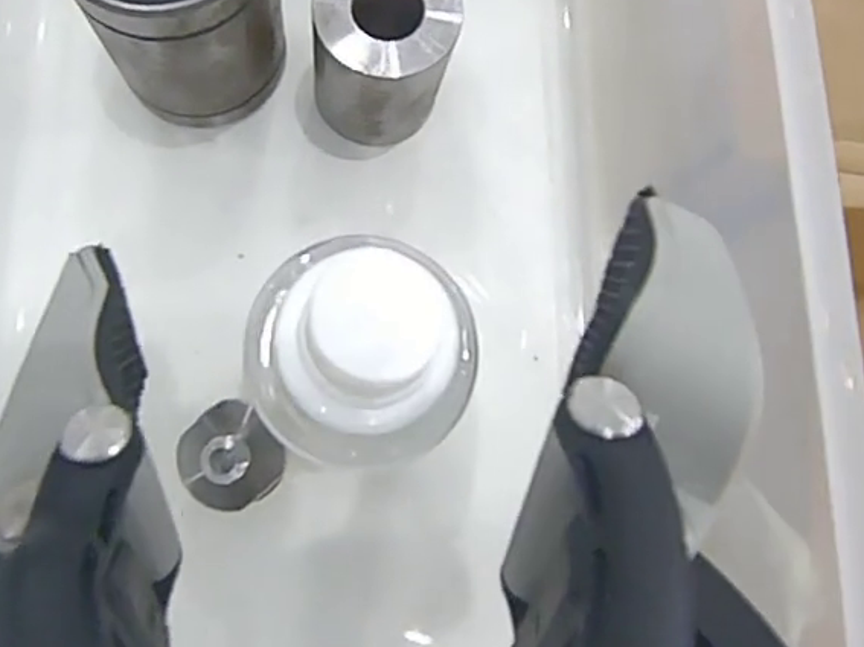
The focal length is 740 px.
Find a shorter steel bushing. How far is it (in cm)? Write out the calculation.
Pixel: (387, 64)
Endpoints: (313, 42), (458, 39)
Span in pixels = sqrt((458 - 313)^2 + (42 - 39)^2) = 145 px
Real span ≈ 3.6 cm
Distance from the camera = focal length * real span / span in pixels = 740 * 3.6 / 145 = 18.4 cm
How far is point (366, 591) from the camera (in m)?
0.21
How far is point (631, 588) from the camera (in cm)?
7.0
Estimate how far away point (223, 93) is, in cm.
20.8
